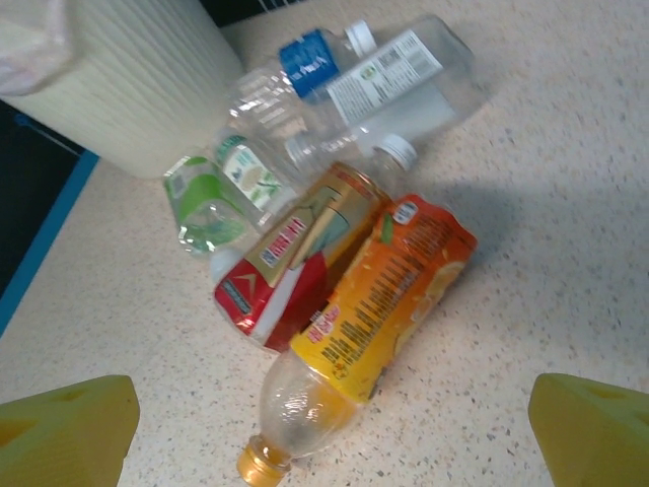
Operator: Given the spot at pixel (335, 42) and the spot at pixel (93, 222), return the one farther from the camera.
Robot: spot at pixel (93, 222)
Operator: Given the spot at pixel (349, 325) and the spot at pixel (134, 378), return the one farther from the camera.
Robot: spot at pixel (134, 378)
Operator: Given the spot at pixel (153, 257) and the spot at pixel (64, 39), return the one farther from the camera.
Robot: spot at pixel (153, 257)
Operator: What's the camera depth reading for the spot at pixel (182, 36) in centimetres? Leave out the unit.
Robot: 41.6
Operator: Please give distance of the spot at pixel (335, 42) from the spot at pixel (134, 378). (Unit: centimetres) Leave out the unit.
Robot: 37.6
